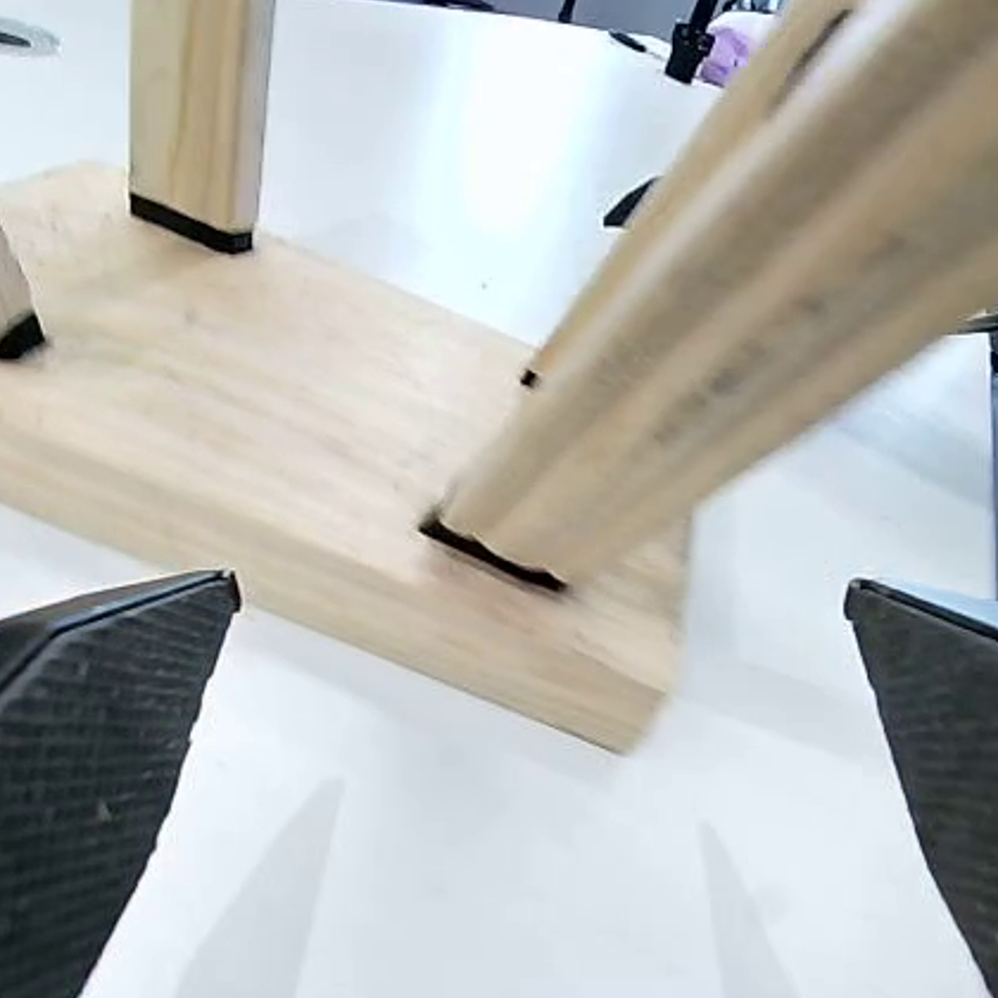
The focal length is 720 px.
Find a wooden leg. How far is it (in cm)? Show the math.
Location: (203, 5)
Opposite edges: (131, 103), (264, 103)
Apparent span = 264 − 131 = 133 px
Actual span ≈ 4.1 cm
Distance = focal length × actual span / apparent span = 720 × 4.1 / 133 = 22.2 cm
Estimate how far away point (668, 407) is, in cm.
12.9
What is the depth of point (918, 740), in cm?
8.1
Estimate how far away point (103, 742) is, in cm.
7.1
